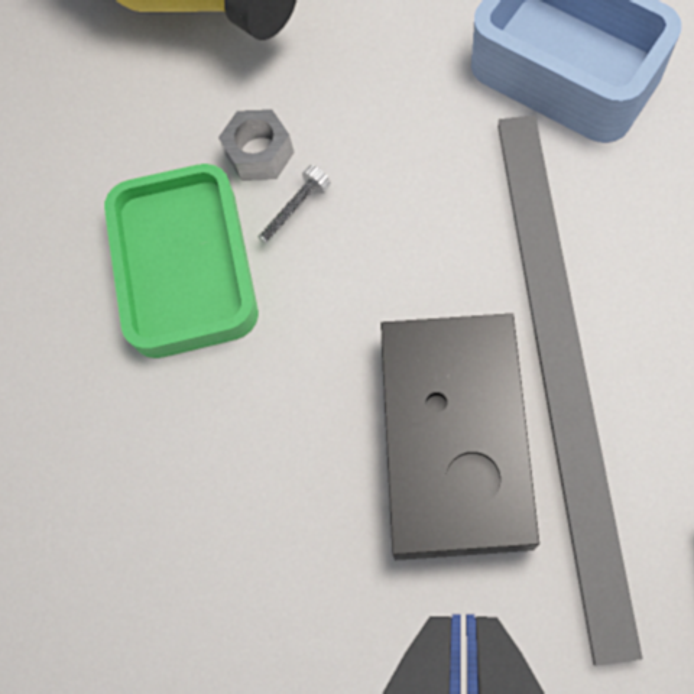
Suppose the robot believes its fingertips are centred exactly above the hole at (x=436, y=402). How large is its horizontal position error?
8 centimetres.

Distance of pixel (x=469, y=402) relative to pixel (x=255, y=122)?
15 centimetres.

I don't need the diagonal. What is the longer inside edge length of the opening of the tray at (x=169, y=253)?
7 centimetres.

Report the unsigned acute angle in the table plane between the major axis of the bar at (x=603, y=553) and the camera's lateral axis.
85 degrees.

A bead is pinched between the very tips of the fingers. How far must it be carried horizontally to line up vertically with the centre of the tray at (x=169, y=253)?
18 centimetres.

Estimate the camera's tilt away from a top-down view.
21 degrees.

